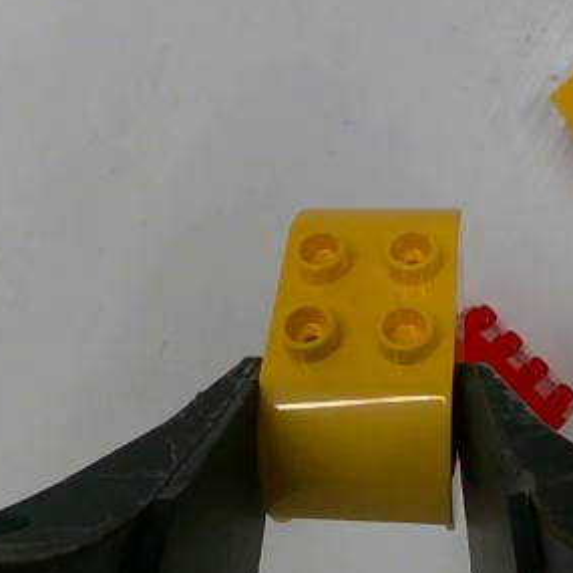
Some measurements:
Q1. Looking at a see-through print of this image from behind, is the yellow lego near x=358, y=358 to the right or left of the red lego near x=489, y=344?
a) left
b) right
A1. b) right

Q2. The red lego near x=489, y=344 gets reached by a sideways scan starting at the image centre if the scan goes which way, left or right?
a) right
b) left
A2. a) right

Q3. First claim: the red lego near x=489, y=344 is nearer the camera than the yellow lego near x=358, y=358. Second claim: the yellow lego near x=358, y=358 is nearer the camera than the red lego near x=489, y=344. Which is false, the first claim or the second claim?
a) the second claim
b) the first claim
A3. b) the first claim

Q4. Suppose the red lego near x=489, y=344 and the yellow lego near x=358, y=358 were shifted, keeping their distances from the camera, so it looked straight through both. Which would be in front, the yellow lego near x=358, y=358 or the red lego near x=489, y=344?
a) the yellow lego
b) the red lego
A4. a) the yellow lego

